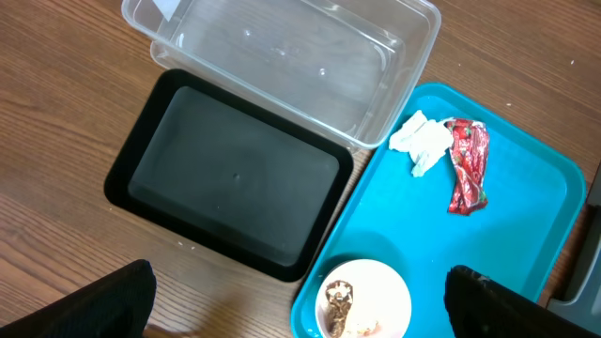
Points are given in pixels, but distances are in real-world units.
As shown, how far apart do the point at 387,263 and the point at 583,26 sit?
18.96 inches

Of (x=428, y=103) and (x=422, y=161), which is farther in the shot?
(x=428, y=103)

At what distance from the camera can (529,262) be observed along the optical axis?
1.456 ft

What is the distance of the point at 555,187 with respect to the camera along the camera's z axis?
0.45m

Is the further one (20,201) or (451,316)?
(20,201)

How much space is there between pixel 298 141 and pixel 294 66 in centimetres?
10.7

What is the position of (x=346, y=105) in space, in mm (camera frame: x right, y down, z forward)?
(65, -92, 433)

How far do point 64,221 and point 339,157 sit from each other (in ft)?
1.22

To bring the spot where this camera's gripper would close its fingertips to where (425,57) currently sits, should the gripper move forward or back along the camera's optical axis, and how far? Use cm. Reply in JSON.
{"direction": "forward", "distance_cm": 24.1}

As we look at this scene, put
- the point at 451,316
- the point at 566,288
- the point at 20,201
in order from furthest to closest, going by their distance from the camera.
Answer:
the point at 566,288
the point at 20,201
the point at 451,316

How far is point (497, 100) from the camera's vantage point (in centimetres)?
45.6

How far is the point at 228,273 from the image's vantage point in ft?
1.33

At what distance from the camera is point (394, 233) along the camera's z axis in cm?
42.8

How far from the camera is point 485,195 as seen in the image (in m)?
0.44

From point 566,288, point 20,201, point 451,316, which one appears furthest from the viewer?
point 566,288

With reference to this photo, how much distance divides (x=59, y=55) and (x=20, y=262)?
27.4cm

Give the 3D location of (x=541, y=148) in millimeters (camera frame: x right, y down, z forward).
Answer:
(354, -32, 445)

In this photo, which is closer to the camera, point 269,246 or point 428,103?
point 269,246

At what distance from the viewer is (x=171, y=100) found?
16.17 inches

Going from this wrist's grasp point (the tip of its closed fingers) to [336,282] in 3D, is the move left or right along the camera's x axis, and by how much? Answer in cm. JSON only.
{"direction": "right", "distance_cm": 4.7}

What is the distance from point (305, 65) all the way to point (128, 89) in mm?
244

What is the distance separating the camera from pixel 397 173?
434 millimetres

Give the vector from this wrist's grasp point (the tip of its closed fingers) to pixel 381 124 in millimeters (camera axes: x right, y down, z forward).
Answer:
(95, -87, 262)

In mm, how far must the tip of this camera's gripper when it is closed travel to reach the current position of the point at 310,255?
326

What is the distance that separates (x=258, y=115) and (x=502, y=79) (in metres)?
0.37

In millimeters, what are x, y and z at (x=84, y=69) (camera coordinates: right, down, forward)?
(-291, -135, 406)

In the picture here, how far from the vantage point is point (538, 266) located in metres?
0.44
